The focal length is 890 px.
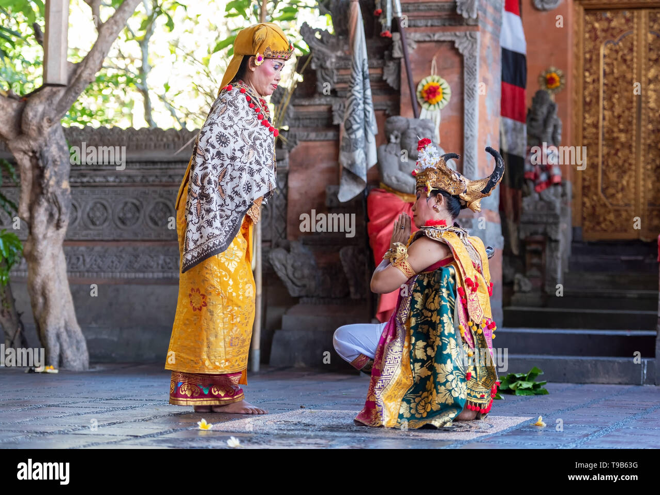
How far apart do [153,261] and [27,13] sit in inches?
104

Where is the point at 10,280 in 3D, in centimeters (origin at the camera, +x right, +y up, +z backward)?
(-306, -31, -853)

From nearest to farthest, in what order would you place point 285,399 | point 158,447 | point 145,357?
point 158,447 → point 285,399 → point 145,357

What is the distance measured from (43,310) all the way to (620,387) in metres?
4.69

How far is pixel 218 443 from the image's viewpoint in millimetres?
3450

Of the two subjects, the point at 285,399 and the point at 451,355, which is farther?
the point at 285,399

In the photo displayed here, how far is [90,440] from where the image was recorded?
351cm

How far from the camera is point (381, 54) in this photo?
330 inches

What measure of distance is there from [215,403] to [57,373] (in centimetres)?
326

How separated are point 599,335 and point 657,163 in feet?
16.5

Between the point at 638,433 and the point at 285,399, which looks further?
the point at 285,399

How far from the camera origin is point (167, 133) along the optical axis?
907cm

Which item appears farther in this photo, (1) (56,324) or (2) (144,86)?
(2) (144,86)

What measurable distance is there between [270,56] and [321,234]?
3.91 metres

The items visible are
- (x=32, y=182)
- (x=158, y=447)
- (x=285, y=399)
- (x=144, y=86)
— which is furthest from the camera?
(x=144, y=86)

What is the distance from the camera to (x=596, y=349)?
740 centimetres

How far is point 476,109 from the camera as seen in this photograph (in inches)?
310

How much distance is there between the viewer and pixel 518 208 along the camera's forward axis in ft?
32.8

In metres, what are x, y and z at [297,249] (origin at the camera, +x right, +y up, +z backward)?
(-0.31, -0.01, -8.44)

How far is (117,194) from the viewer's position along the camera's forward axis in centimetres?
921

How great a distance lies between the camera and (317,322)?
8289 millimetres

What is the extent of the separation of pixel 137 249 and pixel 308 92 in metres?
2.36
